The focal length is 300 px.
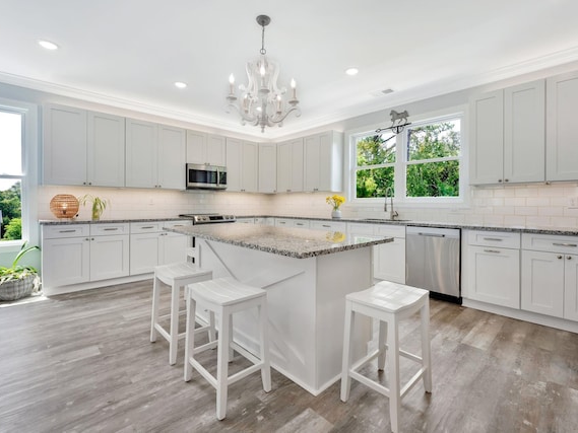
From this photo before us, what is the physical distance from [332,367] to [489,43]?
3297 millimetres

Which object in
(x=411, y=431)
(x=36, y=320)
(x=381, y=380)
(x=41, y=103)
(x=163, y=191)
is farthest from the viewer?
(x=163, y=191)

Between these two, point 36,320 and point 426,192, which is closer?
point 36,320

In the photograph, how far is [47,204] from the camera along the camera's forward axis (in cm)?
406

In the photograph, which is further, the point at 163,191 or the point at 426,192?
the point at 163,191

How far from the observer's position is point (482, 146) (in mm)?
3374

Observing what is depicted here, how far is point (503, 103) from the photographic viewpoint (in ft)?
10.5

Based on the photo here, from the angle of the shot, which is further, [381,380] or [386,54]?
[386,54]

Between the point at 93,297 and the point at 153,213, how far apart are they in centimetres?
174

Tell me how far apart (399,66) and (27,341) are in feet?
14.7

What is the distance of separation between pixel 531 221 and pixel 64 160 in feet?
18.8

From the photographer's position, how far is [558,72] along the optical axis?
311 cm

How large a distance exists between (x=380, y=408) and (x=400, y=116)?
3883 mm

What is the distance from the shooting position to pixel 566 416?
5.09 ft

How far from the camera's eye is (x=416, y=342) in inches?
95.0

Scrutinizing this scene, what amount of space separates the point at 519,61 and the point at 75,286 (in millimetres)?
5916

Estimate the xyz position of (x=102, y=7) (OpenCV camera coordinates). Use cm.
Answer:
(-152, -171, 245)

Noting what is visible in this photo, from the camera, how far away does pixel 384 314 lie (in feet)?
4.95

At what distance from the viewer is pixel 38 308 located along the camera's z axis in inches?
126

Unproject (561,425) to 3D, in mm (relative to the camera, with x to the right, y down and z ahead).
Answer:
(1388, 1066, 1489)

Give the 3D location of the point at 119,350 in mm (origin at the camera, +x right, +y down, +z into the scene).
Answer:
(-1296, 1027, 2293)

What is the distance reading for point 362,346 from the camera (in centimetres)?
205

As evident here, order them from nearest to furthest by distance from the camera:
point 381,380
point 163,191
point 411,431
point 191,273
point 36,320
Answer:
point 411,431 < point 381,380 < point 191,273 < point 36,320 < point 163,191
